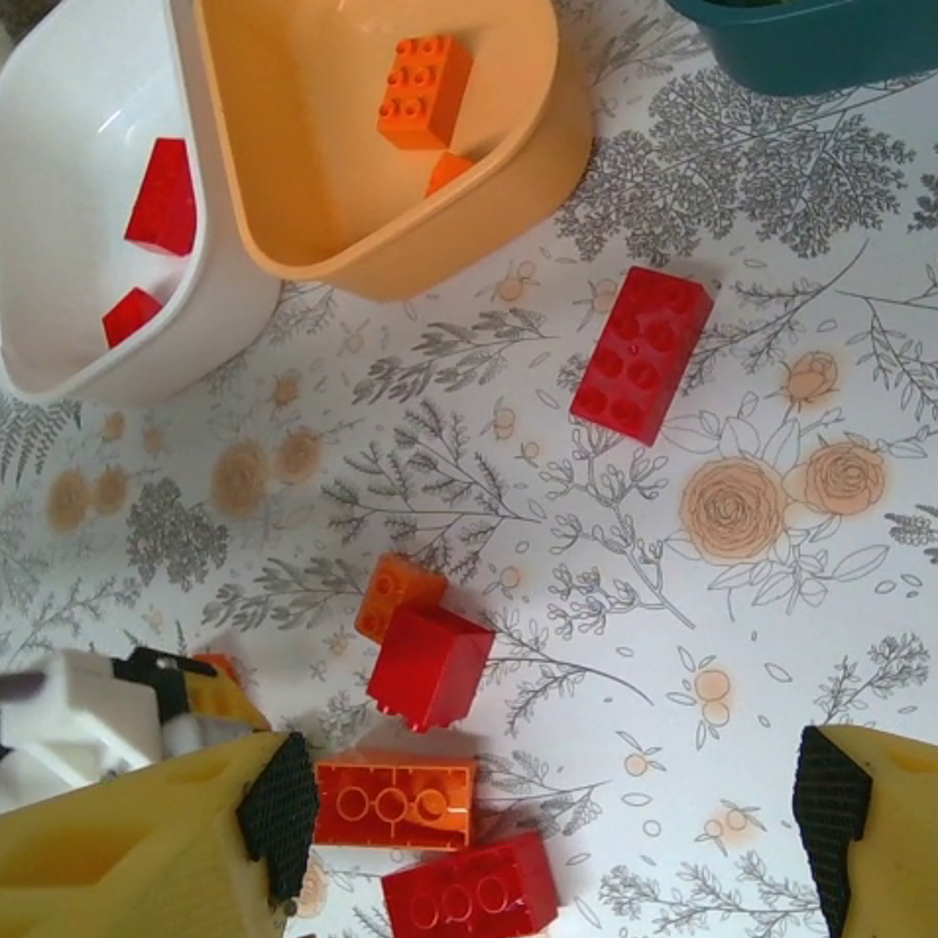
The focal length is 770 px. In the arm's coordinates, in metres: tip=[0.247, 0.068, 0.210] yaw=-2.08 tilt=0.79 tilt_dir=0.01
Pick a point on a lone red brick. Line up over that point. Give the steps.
Lone red brick: at (640, 352)
Going straight down, the gripper lands at: (808, 684)
Gap right in the picture: about -0.049 m
Gap up in the picture: about 0.124 m
Picture right, in the arm's axes = (cos(yaw), sin(yaw)) = (cos(-2.08), sin(-2.08)) = (-0.487, -0.873)
Picture up, in the arm's axes = (-sin(yaw), cos(yaw)) = (0.873, -0.487)
Move = gap right * picture right + gap up * picture up = -0.049 * (-0.487, -0.873) + 0.124 * (0.873, -0.487) = (0.132, -0.018) m
New position = tip + move = (0.247, 0.068) + (0.132, -0.018) = (0.379, 0.050) m
Length of the move = sqrt(0.132^2 + (-0.018)^2) = 0.133 m
Lined up already (within 0.02 m)? 0.133 >= 0.02, so no
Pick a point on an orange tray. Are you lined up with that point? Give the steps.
Orange tray: at (386, 266)
Going straight down, the gripper lands at: (808, 684)
Gap right in the picture: about -0.147 m
Gap up in the picture: about 0.171 m
Picture right, in the arm's axes = (cos(yaw), sin(yaw)) = (cos(-2.08), sin(-2.08)) = (-0.487, -0.873)
Picture up, in the arm's axes = (-sin(yaw), cos(yaw)) = (0.873, -0.487)
Move = gap right * picture right + gap up * picture up = -0.147 * (-0.487, -0.873) + 0.171 * (0.873, -0.487) = (0.221, 0.045) m
New position = tip + move = (0.247, 0.068) + (0.221, 0.045) = (0.468, 0.113) m
Length of the move = sqrt(0.221^2 + 0.045^2) = 0.226 m
Lined up (within 0.02 m)? 0.226 >= 0.02, so no
